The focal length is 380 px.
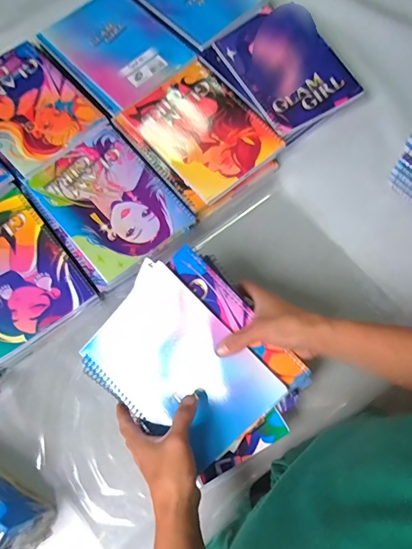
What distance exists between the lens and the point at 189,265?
1.420 ft

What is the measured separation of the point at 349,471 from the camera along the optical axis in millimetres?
239

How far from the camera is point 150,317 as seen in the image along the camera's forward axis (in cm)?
48.8

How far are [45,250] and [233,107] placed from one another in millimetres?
339

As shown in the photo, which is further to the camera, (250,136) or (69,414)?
(250,136)

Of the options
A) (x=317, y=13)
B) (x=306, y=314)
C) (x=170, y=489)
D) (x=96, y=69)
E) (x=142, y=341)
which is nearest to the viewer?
(x=170, y=489)

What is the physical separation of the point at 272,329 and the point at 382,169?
0.35 metres

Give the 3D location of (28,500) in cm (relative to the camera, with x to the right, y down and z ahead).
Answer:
(-20.8, 26.8, 42.5)

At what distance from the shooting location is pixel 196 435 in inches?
15.68

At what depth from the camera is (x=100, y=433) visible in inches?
18.65

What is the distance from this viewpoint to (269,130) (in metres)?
0.59

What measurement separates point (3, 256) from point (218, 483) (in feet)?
1.35

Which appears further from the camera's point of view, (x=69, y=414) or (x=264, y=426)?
(x=69, y=414)

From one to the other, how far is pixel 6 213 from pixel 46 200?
0.06m

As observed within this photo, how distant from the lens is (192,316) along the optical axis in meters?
0.50

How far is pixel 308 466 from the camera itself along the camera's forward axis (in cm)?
28.9

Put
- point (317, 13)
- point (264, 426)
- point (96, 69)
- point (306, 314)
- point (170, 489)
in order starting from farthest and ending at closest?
point (317, 13), point (96, 69), point (264, 426), point (306, 314), point (170, 489)

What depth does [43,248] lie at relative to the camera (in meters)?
0.54

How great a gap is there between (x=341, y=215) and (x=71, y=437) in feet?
1.56

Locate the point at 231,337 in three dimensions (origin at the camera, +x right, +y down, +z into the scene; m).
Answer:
(0.028, 0.071, 0.400)

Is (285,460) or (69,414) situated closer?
(285,460)

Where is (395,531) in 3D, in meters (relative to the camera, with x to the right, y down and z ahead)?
(0.105, 0.141, 0.180)

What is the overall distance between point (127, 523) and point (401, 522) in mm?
364
